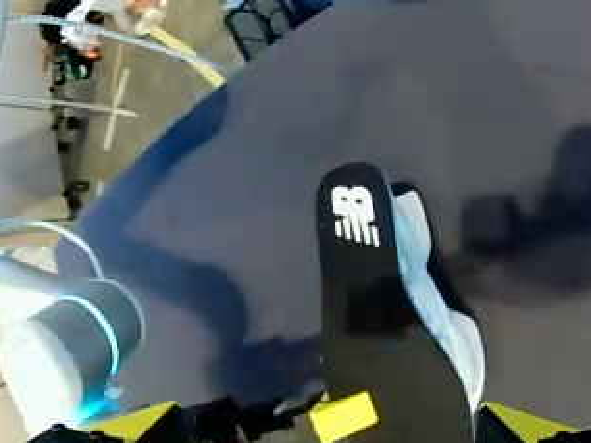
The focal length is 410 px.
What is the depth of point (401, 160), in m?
0.479
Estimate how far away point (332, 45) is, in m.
0.503
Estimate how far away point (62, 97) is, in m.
2.156
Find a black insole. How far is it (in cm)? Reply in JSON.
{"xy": [380, 351], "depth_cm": 25.4}
